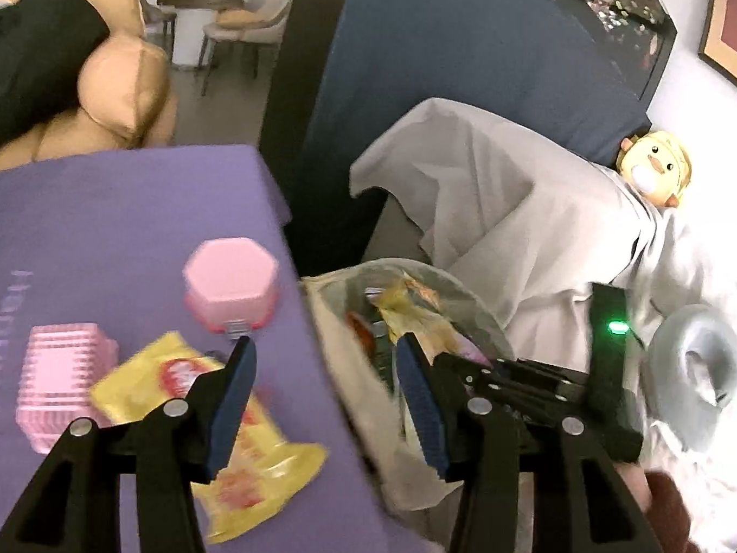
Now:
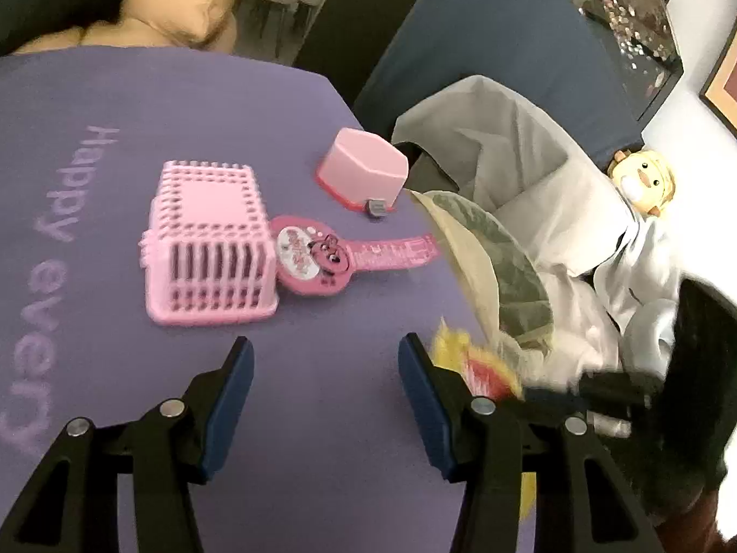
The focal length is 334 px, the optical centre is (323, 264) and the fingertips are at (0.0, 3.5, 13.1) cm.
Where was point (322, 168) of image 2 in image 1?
[187, 294]
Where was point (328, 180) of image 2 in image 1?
[193, 306]
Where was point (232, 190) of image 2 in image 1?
[68, 356]
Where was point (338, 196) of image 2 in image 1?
[203, 321]
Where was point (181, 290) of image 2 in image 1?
[45, 438]
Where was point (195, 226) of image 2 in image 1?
[43, 395]
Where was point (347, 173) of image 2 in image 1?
[198, 303]
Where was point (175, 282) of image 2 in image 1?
[39, 434]
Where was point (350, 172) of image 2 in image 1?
[199, 302]
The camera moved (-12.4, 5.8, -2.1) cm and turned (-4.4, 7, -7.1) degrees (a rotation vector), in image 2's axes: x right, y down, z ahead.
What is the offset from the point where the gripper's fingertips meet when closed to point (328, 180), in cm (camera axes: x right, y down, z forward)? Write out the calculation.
In image 1: (193, 306)
Lens distortion: small
Corrected for the turn = (193, 306) rotated by (4.4, -7, 7.1) degrees = (141, 262)
Shift in x = 141 − 328 = -187 px
Pixels from centre = 141 − 323 = -182 px
Depth = (focal length × move right − pixels from centre × move ahead) / shift = (334 × (-12.4) − (-182) × (-2.1)) / (-187) = (-4141.6 − 382.2) / (-187) = -4523.8 / (-187) = 24.2 cm
Right of the camera = (x − centre x) × depth / focal length = (328 − 323) × 24.2 / 334 = 0.4 cm
Down from the camera = (y − centre y) × depth / focal length = (180 − 264) × 24.2 / 334 = -6.1 cm
From the fingertips = (right, down, depth) − fingertips = (0.4, -6.1, 24.2) − (0.0, 3.5, 13.1) = (0.4, -9.6, 11.1) cm
Would the fingertips close on that exact spot? no
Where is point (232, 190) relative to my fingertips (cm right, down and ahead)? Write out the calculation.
In image 1: (68, 356)
Lens distortion: too large to triangulate
Depth ≈ 14.9 cm
Right of the camera ≈ -4.3 cm
Down from the camera ≈ -3.4 cm
From the fingertips = (right, down, depth) − fingertips = (-4.3, -3.4, 14.9) − (0.0, 3.5, 13.1) = (-4.3, -6.9, 1.8) cm
Would the fingertips close on that exact spot? no
